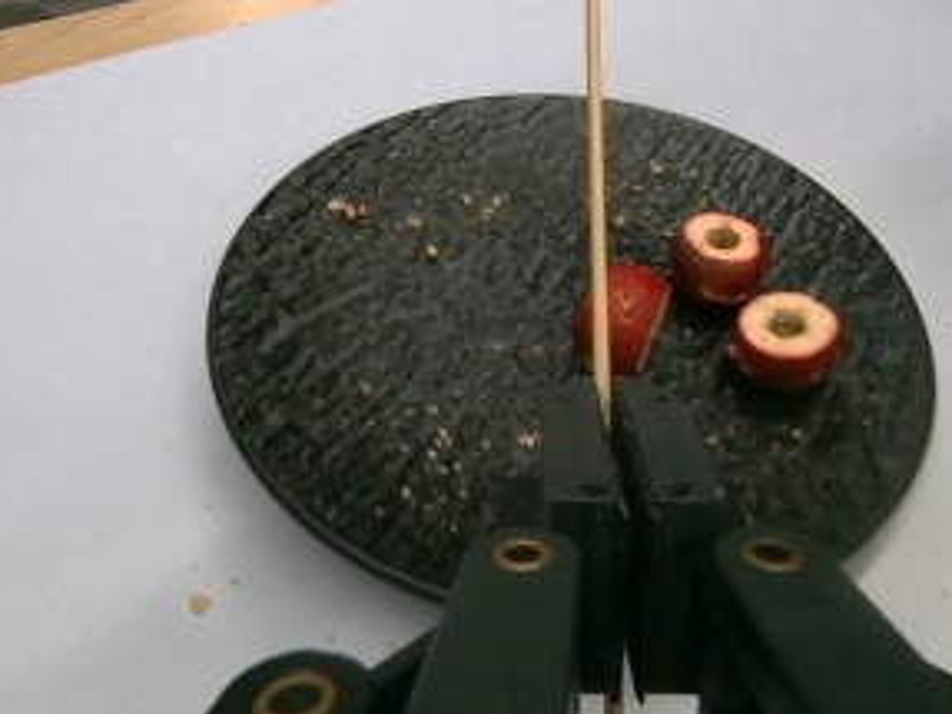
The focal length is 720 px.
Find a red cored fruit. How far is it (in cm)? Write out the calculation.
Location: (787, 337)
Opposite edges: (734, 327), (837, 353)
Size in pixels = √((837 - 734)² + (353 - 327)²) = 106 px
True size ≈ 2.8 cm
Depth = focal length · true size / size in pixels = 720 · 2.8 / 106 = 19.0 cm
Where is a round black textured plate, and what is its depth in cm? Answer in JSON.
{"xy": [399, 287], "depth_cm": 22.3}
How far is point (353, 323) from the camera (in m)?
0.209
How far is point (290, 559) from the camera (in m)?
0.179
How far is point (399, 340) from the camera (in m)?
0.210
